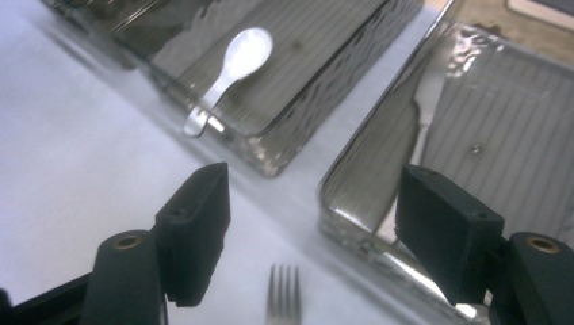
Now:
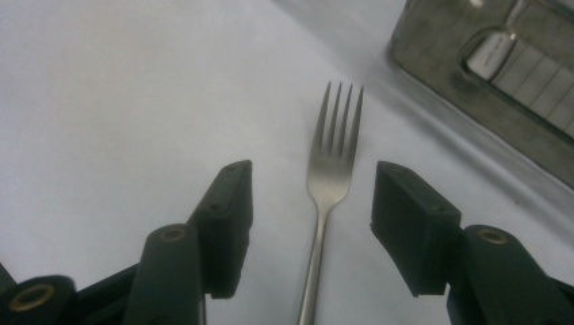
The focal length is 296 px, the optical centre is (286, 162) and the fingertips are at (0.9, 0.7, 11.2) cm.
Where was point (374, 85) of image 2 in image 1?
[311, 251]
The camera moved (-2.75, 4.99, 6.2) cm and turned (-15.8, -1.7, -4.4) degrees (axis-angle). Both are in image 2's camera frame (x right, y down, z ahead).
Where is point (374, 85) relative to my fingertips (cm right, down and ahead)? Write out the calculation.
In image 1: (311, 251)
Lens distortion: small
Corrected for the turn = (311, 251) rotated by (15.8, 1.7, 4.4) degrees = (315, 169)
Parallax in y = 169 − 85 = 84 px
Pixels from centre = 169 − 162 = 7 px
Depth = (focal length × move down − pixels from centre × move ahead) / parallax = (296 × 4.99 − 7 × 6.2) / 84 = (1477.04 − 43.4) / 84 = 1433.64 / 84 = 17.1 cm
Right of the camera = (x − centre x) × depth / focal length = (374 − 286) × 17.1 / 296 = 5.1 cm
Down from the camera = (y − centre y) × depth / focal length = (85 − 162) × 17.1 / 296 = -4.4 cm
Offset = (right, down, depth) − fingertips = (5.1, -4.4, 17.1) − (0.9, 0.7, 11.2) = (4.2, -5.1, 5.9) cm
Would the fingertips close on that exact spot? no
